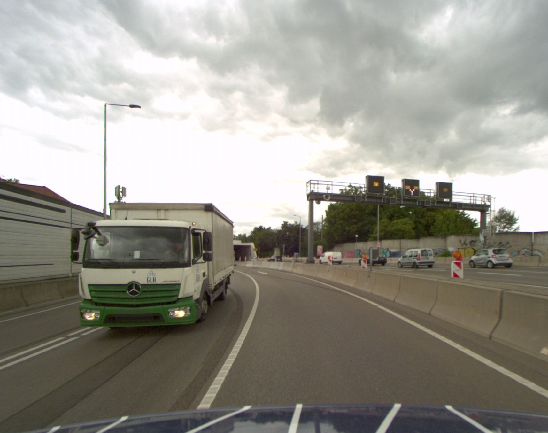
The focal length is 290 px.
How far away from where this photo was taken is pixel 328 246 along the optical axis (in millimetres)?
71095

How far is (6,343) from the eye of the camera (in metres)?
6.87

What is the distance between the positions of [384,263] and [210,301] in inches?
1062

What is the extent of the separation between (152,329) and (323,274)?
13358 millimetres

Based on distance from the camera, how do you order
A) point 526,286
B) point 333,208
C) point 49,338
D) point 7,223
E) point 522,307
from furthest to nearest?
point 333,208 > point 7,223 > point 526,286 > point 49,338 > point 522,307

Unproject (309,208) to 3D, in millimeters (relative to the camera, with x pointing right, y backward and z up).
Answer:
(2996, -23853, 603)

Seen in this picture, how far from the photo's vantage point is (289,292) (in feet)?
41.7

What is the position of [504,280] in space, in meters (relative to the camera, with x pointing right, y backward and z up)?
(11.55, -13.29, -3.11)

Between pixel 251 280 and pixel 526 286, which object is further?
pixel 251 280

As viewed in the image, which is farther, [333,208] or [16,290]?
[333,208]

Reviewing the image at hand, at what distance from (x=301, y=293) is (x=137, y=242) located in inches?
278

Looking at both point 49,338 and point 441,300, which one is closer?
point 441,300

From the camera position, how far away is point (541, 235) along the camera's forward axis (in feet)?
96.2

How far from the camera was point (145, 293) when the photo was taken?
23.5 ft

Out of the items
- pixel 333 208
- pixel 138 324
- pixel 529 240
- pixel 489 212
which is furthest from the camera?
pixel 333 208

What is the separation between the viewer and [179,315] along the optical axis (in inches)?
236

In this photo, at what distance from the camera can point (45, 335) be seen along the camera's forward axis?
24.2 ft

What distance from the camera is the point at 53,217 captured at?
16158 mm

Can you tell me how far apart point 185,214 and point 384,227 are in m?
47.6

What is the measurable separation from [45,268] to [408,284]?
16.8 metres

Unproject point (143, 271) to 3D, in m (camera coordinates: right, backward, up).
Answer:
(-2.62, -6.06, -1.13)

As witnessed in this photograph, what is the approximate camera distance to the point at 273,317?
773 centimetres

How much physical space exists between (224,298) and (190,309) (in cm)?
457
